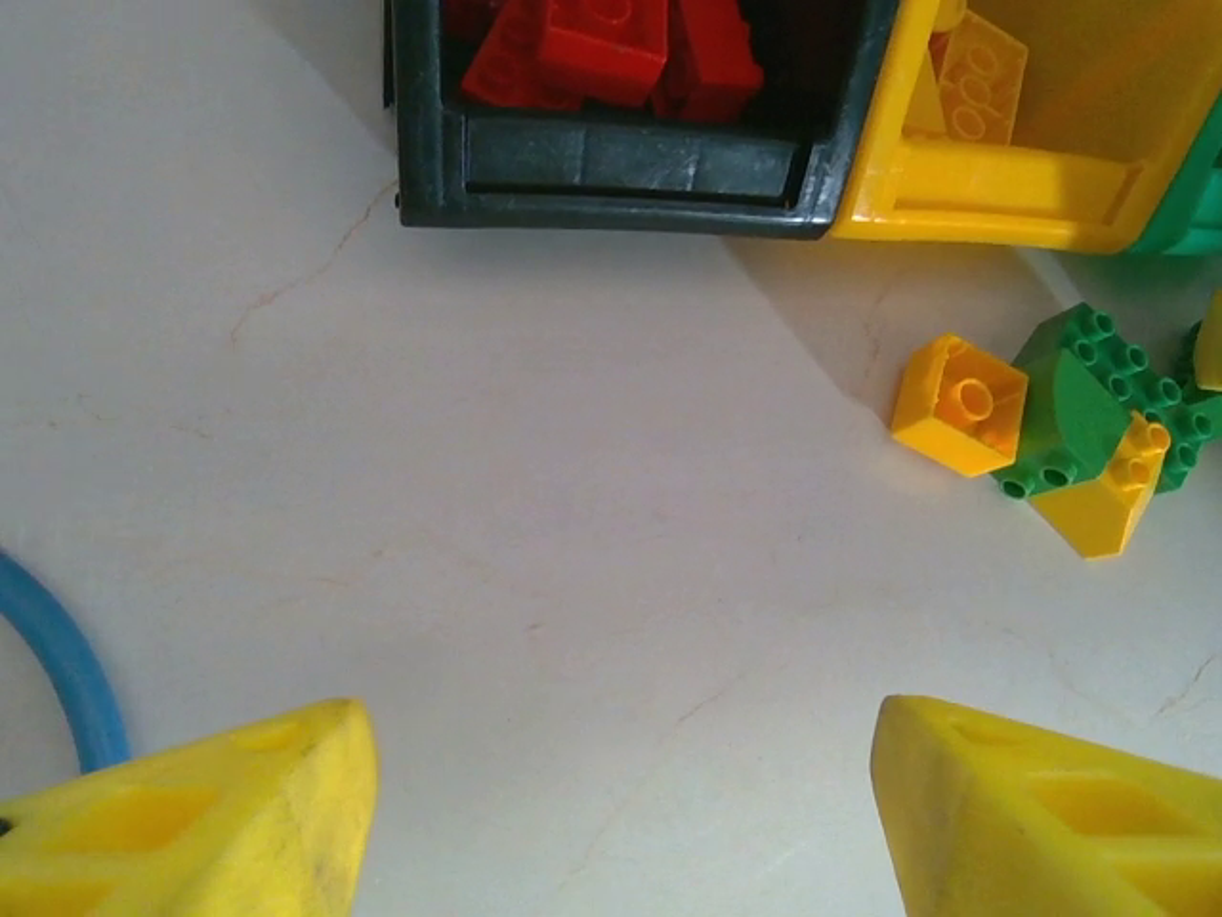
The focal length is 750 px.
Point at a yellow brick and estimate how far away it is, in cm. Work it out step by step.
Location: (1112, 501)
Endpoints: (1063, 536), (1166, 454)
Size in pixels = √((1166 − 1063)² + (536 − 454)²) = 132 px
Actual size ≈ 4.0 cm
Distance = focal length × actual size ÷ size in pixels = 750 × 4.0 ÷ 132 = 22.7 cm
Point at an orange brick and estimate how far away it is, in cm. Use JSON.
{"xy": [959, 402], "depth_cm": 22.5}
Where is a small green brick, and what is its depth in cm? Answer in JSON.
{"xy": [1074, 383], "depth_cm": 22.7}
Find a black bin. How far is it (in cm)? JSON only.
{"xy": [611, 170], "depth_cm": 19.0}
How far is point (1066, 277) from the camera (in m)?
0.284
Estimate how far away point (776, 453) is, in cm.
22.5
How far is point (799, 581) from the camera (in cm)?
21.6
